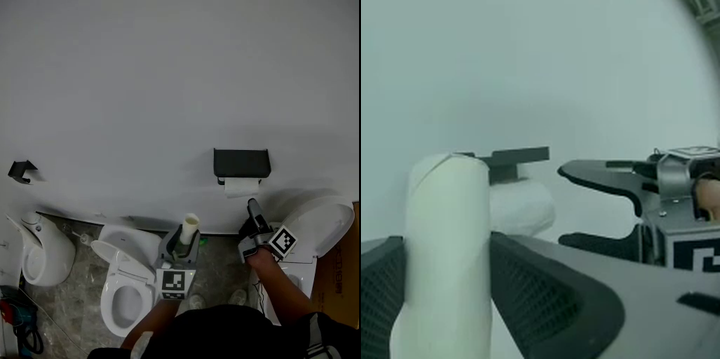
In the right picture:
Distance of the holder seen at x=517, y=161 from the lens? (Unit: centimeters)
The holder seen at x=517, y=161 lies at roughly 32 centimeters from the camera.
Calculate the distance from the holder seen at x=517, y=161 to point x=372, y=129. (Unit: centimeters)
Straight-line distance, the holder seen at x=517, y=161 to point x=372, y=129: 22 centimeters.
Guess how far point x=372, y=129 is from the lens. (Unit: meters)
The camera sees point x=372, y=129 at a depth of 0.25 meters.
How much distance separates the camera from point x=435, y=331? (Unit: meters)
The range from the camera to point x=435, y=331 is 0.10 meters.
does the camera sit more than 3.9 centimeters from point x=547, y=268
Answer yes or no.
Yes
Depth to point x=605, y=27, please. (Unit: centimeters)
Point x=605, y=27 sits 72 centimeters from the camera.
